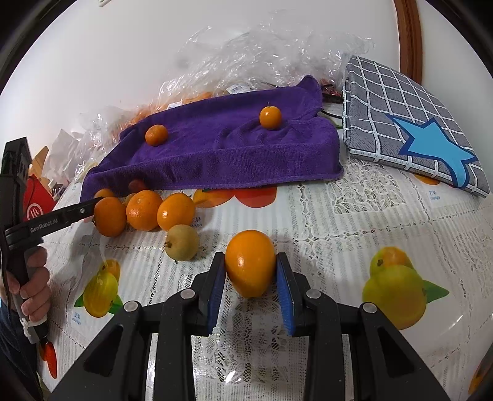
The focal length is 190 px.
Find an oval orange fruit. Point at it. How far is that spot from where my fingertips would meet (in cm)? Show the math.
Where the fingertips would meet: pixel (251, 262), depth ≈ 12.9 cm
Oval orange fruit: pixel (250, 254), depth ≈ 10.3 cm
Forward = object depth − fingertip depth = 10.3 − 12.9 = -2.6 cm
Right of the fingertips ≈ -0.1 cm
Down from the fingertips ≈ -1.2 cm
Distance = √(forward² + right² + down²) = √((-2.6)² + (-0.1)² + (-1.2)²) = 2.9 cm
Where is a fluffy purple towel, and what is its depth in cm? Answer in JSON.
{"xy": [226, 130], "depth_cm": 26.0}
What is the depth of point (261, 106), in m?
0.300
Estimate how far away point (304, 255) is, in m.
0.128
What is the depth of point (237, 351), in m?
0.089
